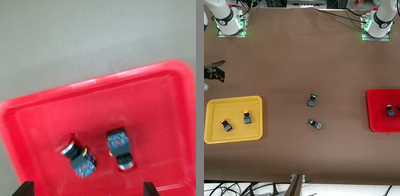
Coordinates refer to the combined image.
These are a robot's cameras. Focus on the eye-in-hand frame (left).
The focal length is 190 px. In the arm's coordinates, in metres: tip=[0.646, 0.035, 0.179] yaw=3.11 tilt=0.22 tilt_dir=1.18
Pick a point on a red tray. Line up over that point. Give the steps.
Red tray: pixel (161, 109)
Going straight down, the gripper lands at: (103, 121)
Error right in the picture: about 0.103 m
Error up in the picture: about 0.022 m
Picture right, in the arm's axes = (cos(yaw), sin(yaw)) = (cos(3.11), sin(3.11)) = (-1.000, 0.032)
Picture up, in the arm's axes = (-sin(yaw), cos(yaw)) = (-0.032, -1.000)
Move = error right * picture right + error up * picture up = 0.103 * (-1.000, 0.032) + 0.022 * (-0.032, -1.000) = (-0.104, -0.019) m
Goal = tip + move = (0.646, 0.035) + (-0.104, -0.019) = (0.542, 0.016) m
Distance to move = sqrt((-0.104)^2 + (-0.019)^2) = 0.106 m
Already lined up (within 0.02 m)? 0.106 >= 0.02, so no
